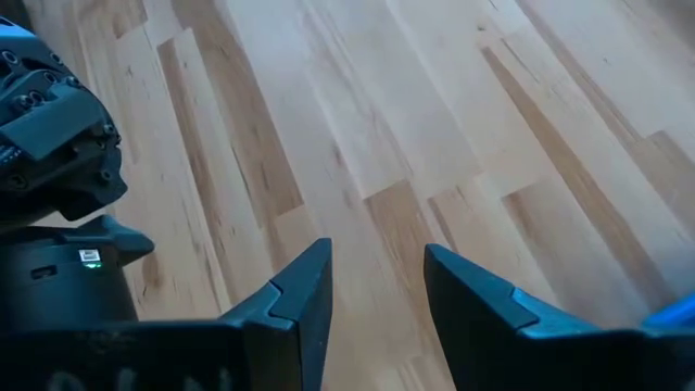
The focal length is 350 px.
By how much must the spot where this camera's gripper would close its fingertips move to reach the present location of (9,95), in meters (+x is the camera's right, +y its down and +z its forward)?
(-0.135, -0.055, 0.017)

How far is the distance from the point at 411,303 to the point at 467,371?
0.177 meters

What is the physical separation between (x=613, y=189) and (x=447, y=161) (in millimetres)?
110

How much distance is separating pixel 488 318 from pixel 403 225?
0.642 feet

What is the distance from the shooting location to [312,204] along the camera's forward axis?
0.936 feet

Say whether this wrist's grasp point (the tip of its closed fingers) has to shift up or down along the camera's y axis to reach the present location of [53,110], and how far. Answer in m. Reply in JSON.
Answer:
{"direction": "up", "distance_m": 0.050}

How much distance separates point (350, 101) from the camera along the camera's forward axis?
0.975ft

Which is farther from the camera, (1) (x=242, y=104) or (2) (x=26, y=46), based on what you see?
(1) (x=242, y=104)

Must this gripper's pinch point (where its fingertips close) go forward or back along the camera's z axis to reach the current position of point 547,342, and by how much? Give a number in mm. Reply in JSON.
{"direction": "back", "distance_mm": 57}

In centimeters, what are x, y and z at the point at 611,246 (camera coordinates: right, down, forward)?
(16.7, 3.3, 22.7)

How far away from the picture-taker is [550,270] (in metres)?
0.233

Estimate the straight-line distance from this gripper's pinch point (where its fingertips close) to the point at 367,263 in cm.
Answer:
15.8

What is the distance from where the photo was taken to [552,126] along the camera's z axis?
252 mm

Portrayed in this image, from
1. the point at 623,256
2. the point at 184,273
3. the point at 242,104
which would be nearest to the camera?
the point at 623,256

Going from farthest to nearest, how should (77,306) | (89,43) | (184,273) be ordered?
(89,43), (184,273), (77,306)

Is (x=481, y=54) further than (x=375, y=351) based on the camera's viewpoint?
Yes

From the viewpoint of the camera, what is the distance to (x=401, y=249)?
26.0 centimetres

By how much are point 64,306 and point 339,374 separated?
182 millimetres

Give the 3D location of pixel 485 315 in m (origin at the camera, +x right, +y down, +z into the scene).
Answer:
(0.026, 0.024, 0.069)

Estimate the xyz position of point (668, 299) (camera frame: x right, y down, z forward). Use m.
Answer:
(0.192, 0.064, 0.214)

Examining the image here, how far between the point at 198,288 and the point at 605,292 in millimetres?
299

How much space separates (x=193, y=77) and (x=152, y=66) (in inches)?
2.21

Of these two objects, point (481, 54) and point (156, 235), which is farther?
point (156, 235)

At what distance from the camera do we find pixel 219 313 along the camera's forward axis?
0.284m

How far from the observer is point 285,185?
0.295 meters

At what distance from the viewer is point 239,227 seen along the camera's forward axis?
29.7 centimetres

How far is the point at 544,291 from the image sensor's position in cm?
23.1
